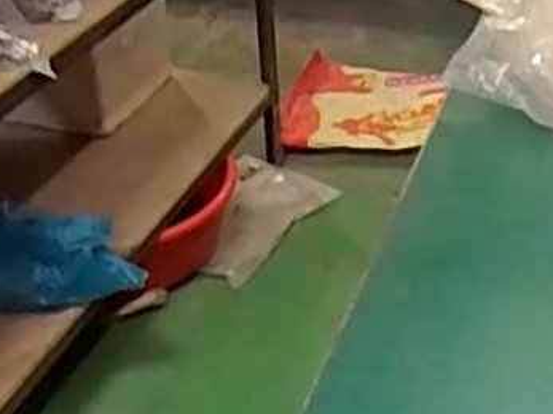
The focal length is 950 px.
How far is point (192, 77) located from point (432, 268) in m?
1.344

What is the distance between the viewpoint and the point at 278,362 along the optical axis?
1.469 metres

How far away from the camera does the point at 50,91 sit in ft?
5.525

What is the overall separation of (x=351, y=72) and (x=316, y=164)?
38.7 centimetres

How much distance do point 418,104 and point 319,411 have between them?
1.584 meters

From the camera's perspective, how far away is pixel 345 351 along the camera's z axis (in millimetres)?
550

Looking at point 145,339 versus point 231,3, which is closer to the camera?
point 145,339

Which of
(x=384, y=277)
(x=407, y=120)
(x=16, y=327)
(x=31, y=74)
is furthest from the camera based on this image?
(x=407, y=120)

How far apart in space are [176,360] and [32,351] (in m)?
0.319

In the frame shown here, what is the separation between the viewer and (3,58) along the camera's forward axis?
115.3cm

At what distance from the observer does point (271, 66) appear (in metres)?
2.368

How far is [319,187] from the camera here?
6.226ft

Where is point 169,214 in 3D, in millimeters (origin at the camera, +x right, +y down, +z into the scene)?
(-178, 12, 1598)

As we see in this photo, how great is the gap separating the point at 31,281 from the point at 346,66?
1172 millimetres

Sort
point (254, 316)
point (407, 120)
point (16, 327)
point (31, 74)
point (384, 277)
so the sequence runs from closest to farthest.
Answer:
point (384, 277)
point (31, 74)
point (16, 327)
point (254, 316)
point (407, 120)

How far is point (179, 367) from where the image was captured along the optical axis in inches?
60.32

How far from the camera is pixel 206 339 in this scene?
157.3 cm

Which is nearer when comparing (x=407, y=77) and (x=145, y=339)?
(x=145, y=339)

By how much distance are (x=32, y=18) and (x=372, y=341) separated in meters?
0.841

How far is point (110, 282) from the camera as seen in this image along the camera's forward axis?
1337mm

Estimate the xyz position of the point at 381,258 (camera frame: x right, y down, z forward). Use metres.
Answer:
(0.069, 0.034, 0.618)

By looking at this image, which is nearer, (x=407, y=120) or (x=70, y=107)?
(x=70, y=107)

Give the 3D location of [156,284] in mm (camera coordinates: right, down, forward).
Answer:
(-208, 135, 1666)
